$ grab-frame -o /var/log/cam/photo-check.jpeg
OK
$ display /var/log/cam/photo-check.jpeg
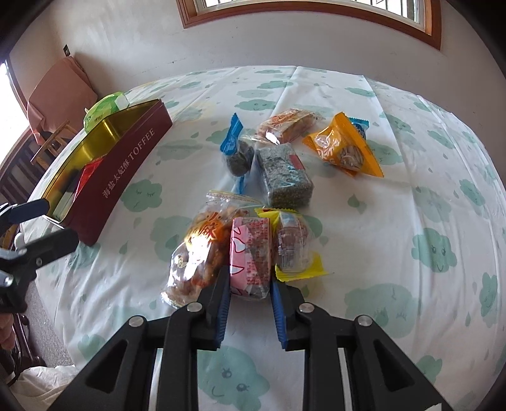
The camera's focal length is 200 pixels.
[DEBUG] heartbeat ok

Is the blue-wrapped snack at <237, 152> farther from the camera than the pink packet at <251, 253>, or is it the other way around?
blue-wrapped snack
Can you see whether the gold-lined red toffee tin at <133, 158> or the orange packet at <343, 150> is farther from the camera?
gold-lined red toffee tin
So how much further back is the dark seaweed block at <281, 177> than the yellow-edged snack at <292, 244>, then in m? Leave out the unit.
0.032
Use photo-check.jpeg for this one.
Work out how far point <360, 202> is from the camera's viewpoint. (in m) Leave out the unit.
0.154
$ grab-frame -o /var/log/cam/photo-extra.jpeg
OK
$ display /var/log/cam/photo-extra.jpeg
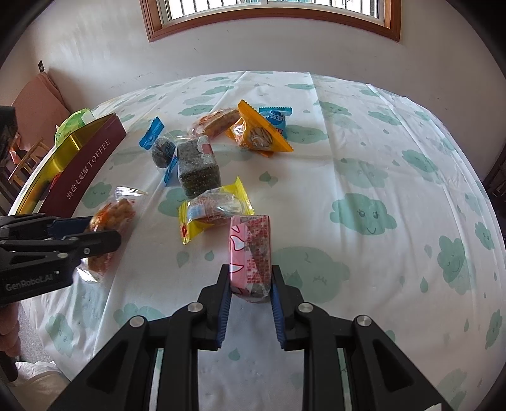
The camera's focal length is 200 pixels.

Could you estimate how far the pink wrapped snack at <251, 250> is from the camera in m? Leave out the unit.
0.110
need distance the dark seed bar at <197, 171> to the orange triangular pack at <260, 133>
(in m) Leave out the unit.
0.071
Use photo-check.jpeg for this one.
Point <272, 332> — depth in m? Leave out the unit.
0.112
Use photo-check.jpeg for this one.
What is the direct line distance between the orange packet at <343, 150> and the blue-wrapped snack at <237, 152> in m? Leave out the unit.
0.093
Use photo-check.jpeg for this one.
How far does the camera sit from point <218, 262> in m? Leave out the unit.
0.119
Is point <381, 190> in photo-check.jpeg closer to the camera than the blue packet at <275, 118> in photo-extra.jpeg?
yes
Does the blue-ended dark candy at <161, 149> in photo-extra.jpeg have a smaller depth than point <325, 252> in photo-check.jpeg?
no
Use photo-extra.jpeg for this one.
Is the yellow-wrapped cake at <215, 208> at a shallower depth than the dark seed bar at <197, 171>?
yes
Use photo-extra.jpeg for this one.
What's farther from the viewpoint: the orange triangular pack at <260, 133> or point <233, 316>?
orange triangular pack at <260, 133>
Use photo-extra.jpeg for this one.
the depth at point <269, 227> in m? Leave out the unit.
0.117
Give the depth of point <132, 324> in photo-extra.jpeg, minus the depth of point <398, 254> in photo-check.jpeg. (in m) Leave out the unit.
-0.062
